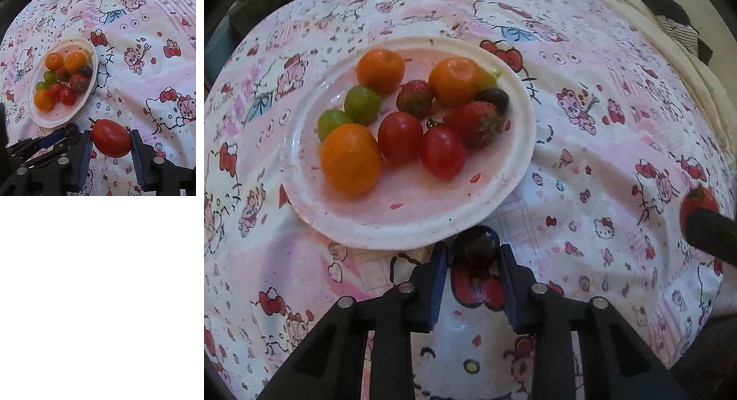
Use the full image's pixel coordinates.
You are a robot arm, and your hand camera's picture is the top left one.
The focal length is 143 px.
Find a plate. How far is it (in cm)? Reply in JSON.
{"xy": [79, 106], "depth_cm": 22.1}
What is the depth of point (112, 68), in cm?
23.5
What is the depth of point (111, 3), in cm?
28.0
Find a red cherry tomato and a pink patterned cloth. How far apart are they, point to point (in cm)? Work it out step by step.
Red cherry tomato: at (112, 137), depth ~ 10.3 cm
Pink patterned cloth: at (185, 60), depth ~ 17.9 cm
Gap in the image plane ~ 13.5 cm
Depth gap = 17.9 - 10.3 = 7.6 cm
Straight-line distance = sqrt(gap in the image plane**2 + depth gap**2) = sqrt(13.5**2 + 7.6**2) = 15.5 cm
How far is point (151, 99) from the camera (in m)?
0.168
